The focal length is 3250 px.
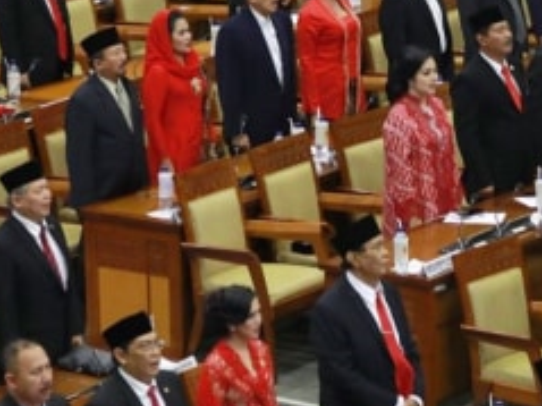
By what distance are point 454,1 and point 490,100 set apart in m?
2.66

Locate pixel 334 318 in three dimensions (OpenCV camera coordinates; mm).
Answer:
(254, 462, 12993)

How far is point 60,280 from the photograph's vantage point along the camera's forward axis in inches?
542

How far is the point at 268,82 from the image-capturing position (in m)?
16.5

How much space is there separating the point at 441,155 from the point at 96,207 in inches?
65.2

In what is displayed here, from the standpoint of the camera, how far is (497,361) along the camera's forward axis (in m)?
14.4

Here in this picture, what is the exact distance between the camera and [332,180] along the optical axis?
16.0 metres

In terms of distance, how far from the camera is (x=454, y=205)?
1526cm

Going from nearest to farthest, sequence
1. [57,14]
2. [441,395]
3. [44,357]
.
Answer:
[44,357] < [441,395] < [57,14]

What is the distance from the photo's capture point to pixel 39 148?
16263mm

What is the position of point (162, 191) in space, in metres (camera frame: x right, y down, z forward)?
(-0.51, -0.05, 15.18)

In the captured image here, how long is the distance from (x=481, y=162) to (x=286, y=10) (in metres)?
2.22

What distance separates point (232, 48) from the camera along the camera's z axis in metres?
16.4

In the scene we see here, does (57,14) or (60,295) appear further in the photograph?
(57,14)

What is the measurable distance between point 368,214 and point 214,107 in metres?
2.03

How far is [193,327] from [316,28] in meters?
2.18

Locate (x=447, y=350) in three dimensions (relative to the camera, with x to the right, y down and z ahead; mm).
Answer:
(798, 665, 14646)

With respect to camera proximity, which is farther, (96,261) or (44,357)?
(96,261)

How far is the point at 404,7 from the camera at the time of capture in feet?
56.8

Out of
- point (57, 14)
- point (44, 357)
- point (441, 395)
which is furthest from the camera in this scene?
point (57, 14)

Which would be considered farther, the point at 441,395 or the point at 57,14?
the point at 57,14

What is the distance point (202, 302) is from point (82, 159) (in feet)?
3.26

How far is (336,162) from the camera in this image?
52.3ft
